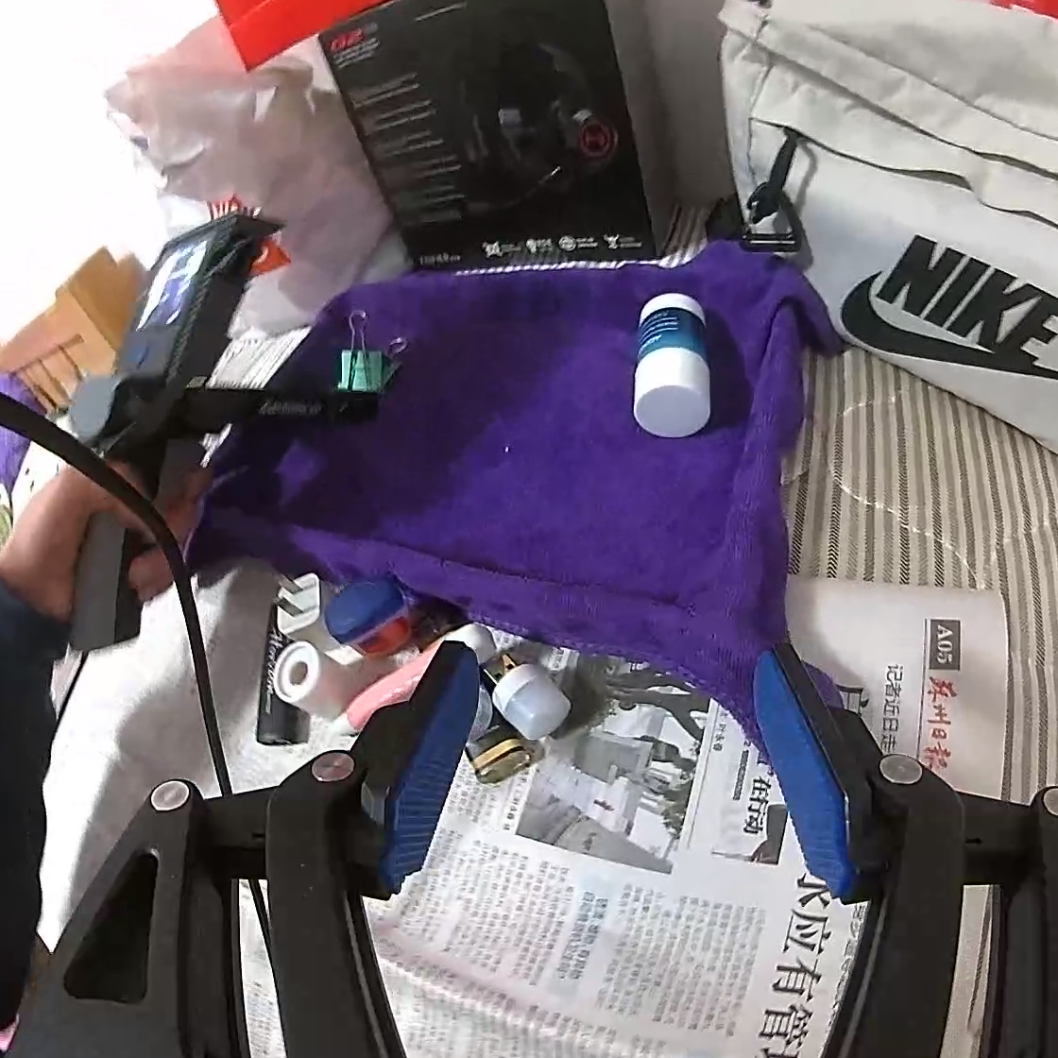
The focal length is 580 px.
**Question:** How far should the jaws open to grab the white bottle? [millimetres] Digits only.
**Answer:** 34

**Question:** Estimate how far from the lens the newspaper is. [millimetres] Digits only.
**Answer:** 166

